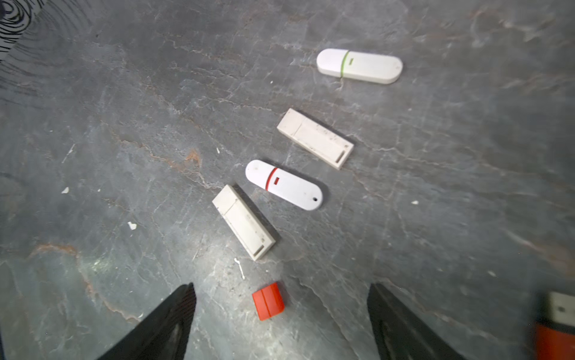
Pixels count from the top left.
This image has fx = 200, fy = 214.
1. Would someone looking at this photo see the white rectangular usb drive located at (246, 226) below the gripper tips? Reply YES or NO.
NO
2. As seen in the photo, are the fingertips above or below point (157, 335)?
above
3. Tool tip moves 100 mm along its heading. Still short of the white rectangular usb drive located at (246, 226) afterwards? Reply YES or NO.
NO
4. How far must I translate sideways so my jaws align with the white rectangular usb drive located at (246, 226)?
2.6 cm to the left
